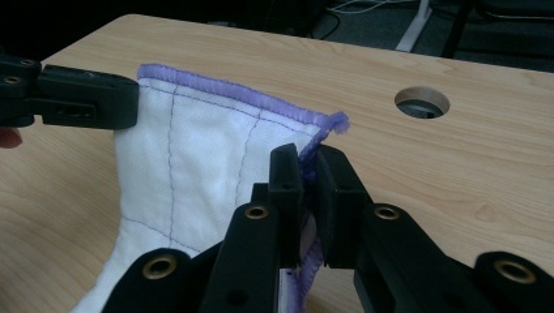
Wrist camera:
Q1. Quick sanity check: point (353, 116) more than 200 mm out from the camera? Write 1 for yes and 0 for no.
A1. 1

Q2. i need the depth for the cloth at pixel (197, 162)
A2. Roughly 129 mm.

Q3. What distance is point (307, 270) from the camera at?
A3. Roughly 90 mm.

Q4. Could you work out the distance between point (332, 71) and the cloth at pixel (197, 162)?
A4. Roughly 247 mm.

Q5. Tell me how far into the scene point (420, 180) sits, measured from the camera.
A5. Roughly 220 mm.

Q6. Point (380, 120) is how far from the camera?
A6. Roughly 268 mm.

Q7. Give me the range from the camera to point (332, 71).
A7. Roughly 330 mm.

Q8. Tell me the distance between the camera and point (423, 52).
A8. Roughly 1370 mm.

